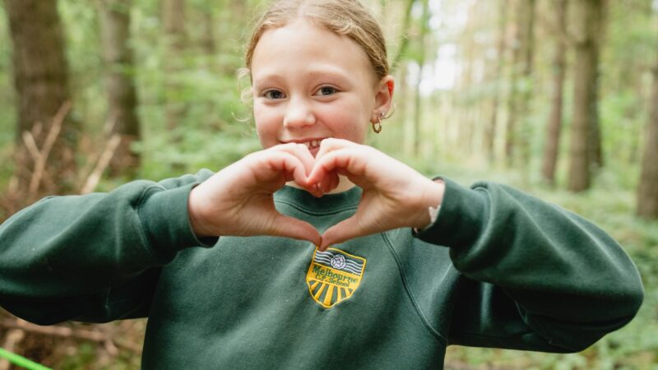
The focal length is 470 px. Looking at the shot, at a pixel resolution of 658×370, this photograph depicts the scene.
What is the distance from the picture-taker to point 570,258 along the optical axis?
3.83 ft

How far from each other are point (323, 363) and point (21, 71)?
16.0 feet

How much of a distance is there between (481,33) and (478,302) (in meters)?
20.3

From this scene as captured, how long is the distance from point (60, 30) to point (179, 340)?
4791mm

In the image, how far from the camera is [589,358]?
12.7 feet

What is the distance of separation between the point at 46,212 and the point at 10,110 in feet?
47.7

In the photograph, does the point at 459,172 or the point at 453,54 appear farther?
the point at 453,54

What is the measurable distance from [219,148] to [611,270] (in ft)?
12.3

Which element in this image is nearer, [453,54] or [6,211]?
[6,211]

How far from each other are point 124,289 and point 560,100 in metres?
11.7

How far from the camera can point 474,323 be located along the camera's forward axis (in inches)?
57.7

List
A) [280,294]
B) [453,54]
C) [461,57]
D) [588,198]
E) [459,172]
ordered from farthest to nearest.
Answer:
[461,57] > [453,54] > [459,172] > [588,198] > [280,294]

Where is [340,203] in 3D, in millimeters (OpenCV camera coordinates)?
(36, 61, 1553)

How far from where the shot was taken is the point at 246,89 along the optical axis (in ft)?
7.15

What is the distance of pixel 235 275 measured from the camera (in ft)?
4.79

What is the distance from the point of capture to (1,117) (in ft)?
41.8

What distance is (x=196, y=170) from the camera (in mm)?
5000

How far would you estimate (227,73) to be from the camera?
8250 mm

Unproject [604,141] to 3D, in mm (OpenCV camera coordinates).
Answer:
(9731, -1523, 16703)

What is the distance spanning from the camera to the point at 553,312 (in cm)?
121

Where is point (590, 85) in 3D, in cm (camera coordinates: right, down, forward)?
(521, -199, 945)

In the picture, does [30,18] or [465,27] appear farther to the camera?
[465,27]

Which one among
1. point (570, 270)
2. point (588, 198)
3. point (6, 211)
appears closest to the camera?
point (570, 270)
